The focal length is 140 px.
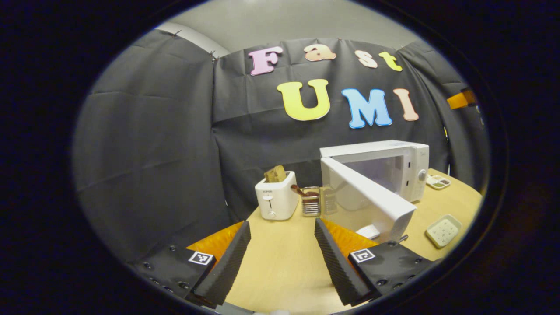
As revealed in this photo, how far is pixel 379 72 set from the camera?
699 millimetres

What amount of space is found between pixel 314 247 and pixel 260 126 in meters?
0.77

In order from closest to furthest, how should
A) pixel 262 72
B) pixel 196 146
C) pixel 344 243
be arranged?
pixel 344 243 < pixel 196 146 < pixel 262 72

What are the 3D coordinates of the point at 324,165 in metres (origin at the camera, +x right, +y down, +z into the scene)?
(0.130, 0.021, 0.391)

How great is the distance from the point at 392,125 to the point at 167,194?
57.32 inches

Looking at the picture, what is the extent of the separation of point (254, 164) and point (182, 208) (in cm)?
54.3

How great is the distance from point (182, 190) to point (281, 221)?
1.830ft

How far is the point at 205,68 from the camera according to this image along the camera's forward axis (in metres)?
0.79

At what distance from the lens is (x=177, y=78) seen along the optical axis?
575mm

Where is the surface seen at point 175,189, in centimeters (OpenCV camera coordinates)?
(-55.6, 18.1, 57.4)

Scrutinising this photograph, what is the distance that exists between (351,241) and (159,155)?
31.46 inches

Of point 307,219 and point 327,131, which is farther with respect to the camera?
point 327,131

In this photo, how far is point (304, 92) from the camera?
32.26 inches

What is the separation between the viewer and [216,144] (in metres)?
0.88

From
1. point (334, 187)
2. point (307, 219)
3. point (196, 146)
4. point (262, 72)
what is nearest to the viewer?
point (334, 187)

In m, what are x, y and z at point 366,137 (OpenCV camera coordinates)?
(0.558, -0.157, 0.765)

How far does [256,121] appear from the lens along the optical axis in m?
0.85

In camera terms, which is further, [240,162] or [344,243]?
[240,162]

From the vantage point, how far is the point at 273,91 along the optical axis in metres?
0.84

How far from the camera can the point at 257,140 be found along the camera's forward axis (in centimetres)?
85.6

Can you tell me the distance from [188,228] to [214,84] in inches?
45.20

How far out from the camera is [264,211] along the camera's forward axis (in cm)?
51.7

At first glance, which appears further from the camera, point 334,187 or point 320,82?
point 320,82
